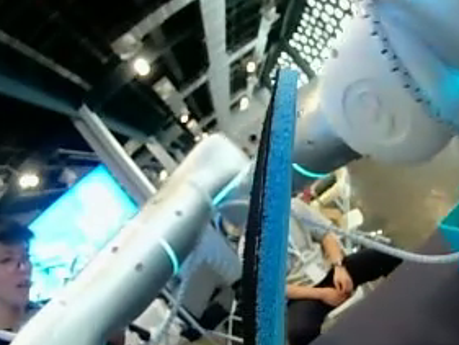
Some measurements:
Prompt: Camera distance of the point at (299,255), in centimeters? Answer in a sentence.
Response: From where the picture was taken, the point at (299,255) is about 177.3 cm away.

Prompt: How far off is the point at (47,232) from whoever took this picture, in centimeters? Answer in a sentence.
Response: The depth of the point at (47,232) is 169.4 cm.

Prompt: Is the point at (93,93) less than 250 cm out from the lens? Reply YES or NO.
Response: NO

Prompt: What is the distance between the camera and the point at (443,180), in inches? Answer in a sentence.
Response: The point at (443,180) has a depth from the camera of 115.1 in.

